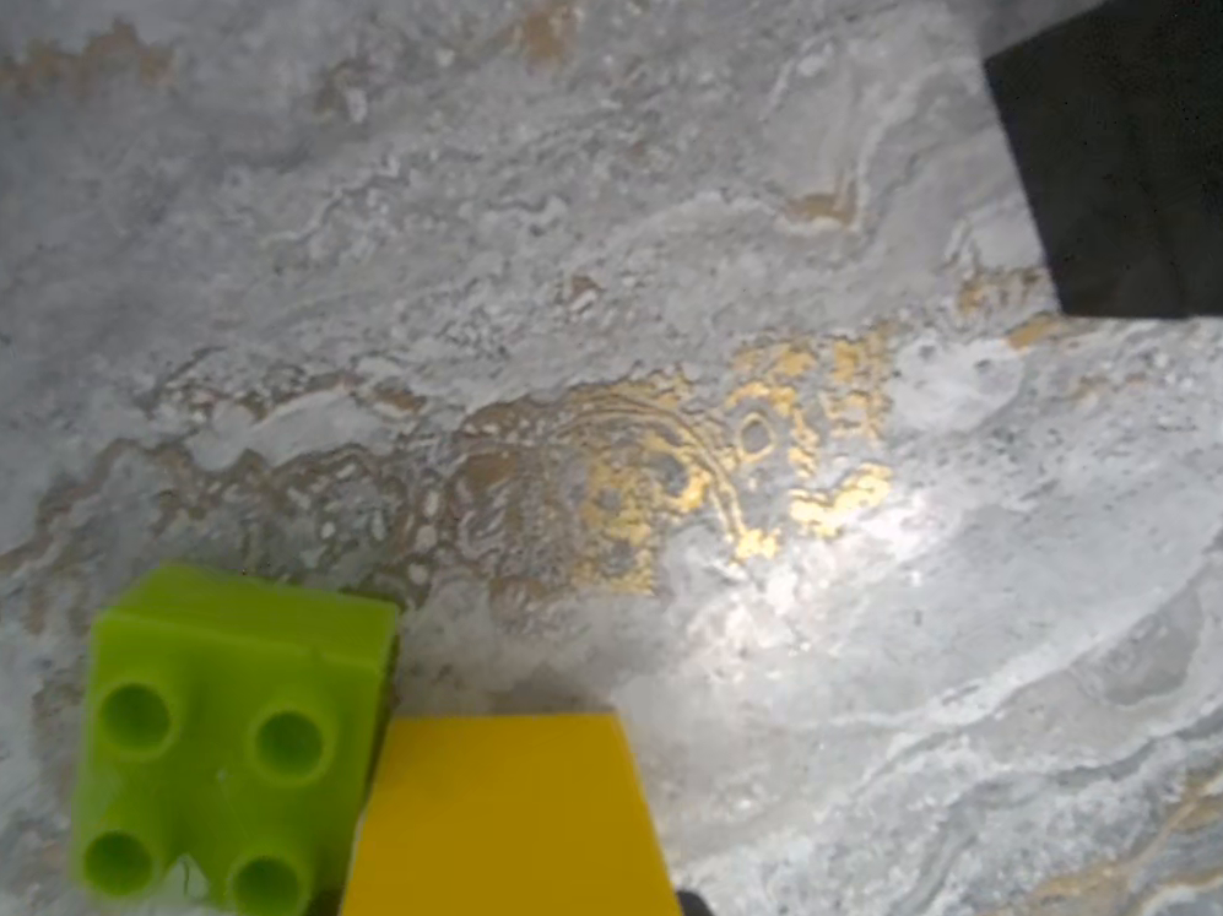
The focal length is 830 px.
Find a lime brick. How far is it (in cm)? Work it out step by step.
Pixel: (236, 749)
Opposite edges: (85, 724), (370, 772)
Apparent span = sqrt((370 - 85)**2 + (772 - 724)**2) = 289 px
Actual span ~ 2.8 cm
Depth = focal length * actual span / apparent span = 830 * 2.8 / 289 = 8.0 cm
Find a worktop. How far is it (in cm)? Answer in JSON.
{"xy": [628, 164], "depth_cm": 8.7}
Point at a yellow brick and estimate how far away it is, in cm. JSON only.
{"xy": [503, 840], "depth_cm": 8.0}
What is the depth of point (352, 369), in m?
0.091
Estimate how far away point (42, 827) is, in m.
0.103
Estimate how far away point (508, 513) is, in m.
0.095
